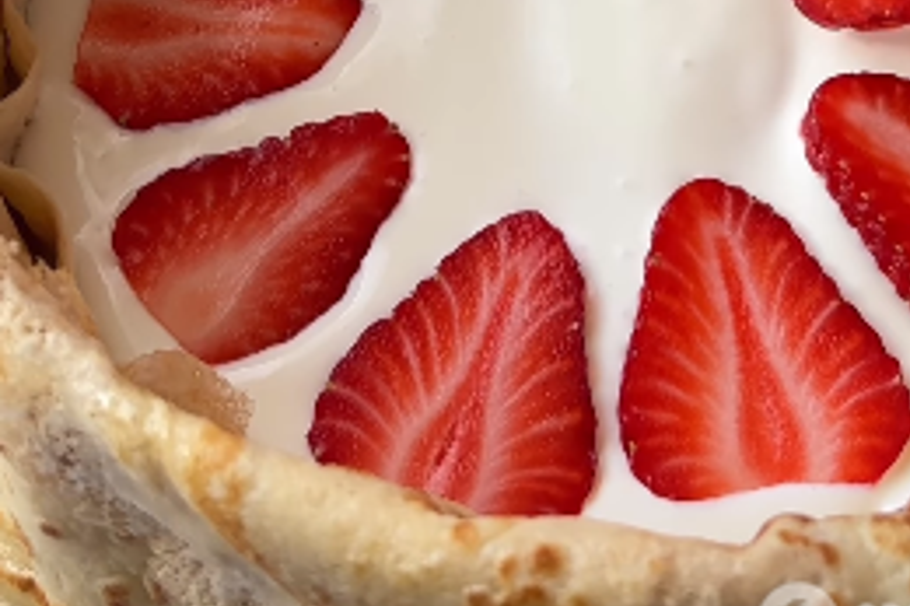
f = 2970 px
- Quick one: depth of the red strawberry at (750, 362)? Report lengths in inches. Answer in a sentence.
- Seen from the camera, the red strawberry at (750, 362) lies at a depth of 16.3 inches.
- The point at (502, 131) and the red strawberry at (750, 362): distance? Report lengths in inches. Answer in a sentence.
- Measured in 3D, the distance from the point at (502, 131) to the red strawberry at (750, 362) is 2.3 inches.
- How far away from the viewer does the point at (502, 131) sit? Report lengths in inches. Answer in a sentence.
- The distance between the lens and the point at (502, 131) is 17.7 inches.
